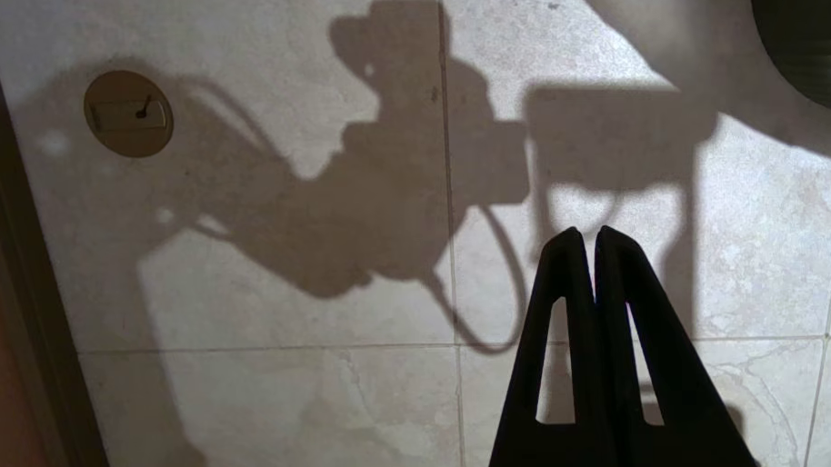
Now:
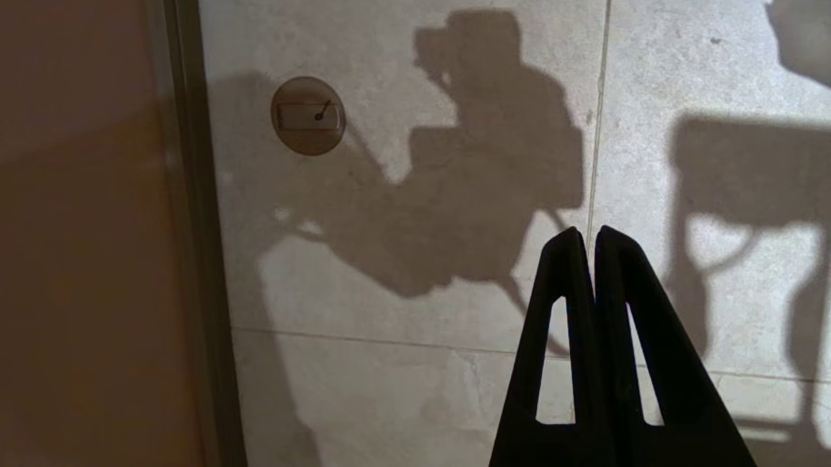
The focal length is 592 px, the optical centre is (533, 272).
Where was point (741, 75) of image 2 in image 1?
[582, 40]
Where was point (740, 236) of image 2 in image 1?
[602, 203]
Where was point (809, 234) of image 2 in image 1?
[669, 196]
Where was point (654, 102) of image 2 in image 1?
[499, 73]
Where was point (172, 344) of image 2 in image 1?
out of view
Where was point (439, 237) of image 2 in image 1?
[294, 233]
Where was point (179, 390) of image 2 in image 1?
[15, 428]
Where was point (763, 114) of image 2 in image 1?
[609, 78]
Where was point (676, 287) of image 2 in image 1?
hidden
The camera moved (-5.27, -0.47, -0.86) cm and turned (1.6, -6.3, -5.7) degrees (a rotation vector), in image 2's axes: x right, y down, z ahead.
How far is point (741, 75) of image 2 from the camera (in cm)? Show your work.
Match in image 1: (582, 40)
Lens distortion: small
Corrected for the turn = (582, 40) rotated by (-1.6, 6.3, 5.7) degrees = (670, 64)
Disparity in x = 670 − 741 = -71 px
Pixels from centre = 670 − 533 = 137 px
Depth = (focal length × move right − pixels from centre × move ahead) / disparity = (592 × (-5.27) − 137 × (-0.86)) / (-71) = (-3119.84 − (-117.82)) / (-71) = -3002.02 / (-71) = 42.3 cm
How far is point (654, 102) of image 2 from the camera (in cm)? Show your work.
Match in image 1: (499, 73)
Lens distortion: small
Corrected for the turn = (499, 73) rotated by (-1.6, 6.3, 5.7) degrees = (583, 92)
Disparity in x = 583 − 654 = -71 px
Pixels from centre = 583 − 533 = 50 px
Depth = (focal length × move right − pixels from centre × move ahead) / disparity = (592 × (-5.27) − 50 × (-0.86)) / (-71) = (-3119.84 − (-43)) / (-71) = -3076.84 / (-71) = 43.3 cm
